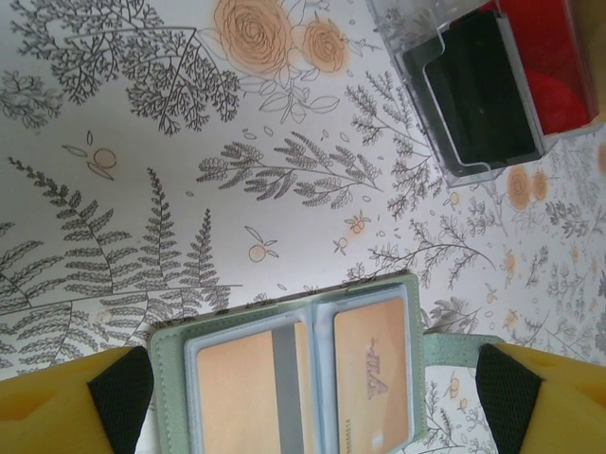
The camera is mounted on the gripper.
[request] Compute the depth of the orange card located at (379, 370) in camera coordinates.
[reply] Close to 0.20m.
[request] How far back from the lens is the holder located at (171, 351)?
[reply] Its depth is about 0.15m.
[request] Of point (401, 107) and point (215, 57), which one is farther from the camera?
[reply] Point (401, 107) is further away.
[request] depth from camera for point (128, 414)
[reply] I'd estimate 0.08m.
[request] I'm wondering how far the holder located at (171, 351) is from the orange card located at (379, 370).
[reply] I get 0.11m.
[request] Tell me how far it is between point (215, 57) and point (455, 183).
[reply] 0.18m or so.
